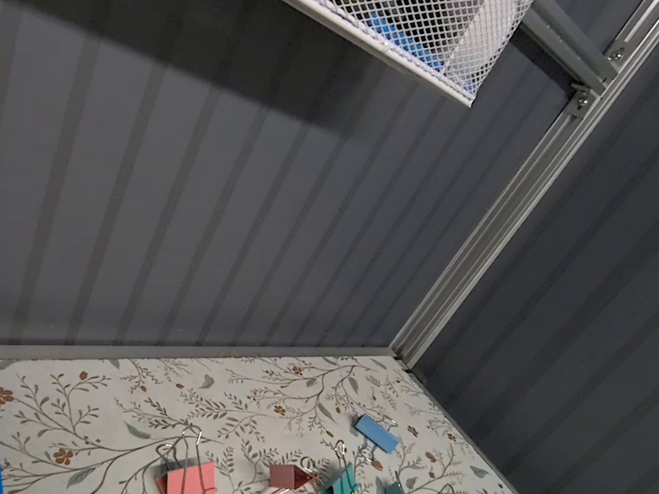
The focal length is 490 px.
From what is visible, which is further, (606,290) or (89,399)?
(606,290)

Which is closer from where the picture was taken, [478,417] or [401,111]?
[401,111]

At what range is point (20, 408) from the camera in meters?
0.365

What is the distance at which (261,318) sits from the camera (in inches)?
25.84

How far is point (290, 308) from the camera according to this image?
0.680 meters

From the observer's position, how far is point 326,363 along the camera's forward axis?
0.704 m

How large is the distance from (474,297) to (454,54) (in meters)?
0.517

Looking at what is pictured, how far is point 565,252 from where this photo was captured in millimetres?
786

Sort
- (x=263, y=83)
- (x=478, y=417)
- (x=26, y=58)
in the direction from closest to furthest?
(x=26, y=58)
(x=263, y=83)
(x=478, y=417)

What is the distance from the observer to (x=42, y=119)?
1.180ft

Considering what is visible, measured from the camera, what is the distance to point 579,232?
2.552 feet

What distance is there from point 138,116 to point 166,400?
0.256m

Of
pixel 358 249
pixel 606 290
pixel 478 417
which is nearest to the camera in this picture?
pixel 358 249

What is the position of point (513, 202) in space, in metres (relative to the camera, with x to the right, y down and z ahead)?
(0.261, -0.056, 0.825)

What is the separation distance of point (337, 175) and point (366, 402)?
0.936 feet

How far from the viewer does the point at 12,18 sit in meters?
0.319

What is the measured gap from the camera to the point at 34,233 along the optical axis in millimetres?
400

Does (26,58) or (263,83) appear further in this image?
(263,83)

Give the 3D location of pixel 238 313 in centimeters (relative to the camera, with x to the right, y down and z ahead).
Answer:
(-11.7, 8.1, 62.3)

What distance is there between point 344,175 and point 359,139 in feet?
0.133

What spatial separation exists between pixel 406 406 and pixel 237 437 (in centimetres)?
30.9

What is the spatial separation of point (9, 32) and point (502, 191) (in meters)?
0.686

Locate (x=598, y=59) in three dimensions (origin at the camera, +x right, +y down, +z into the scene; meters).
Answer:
(0.310, -0.204, 0.710)
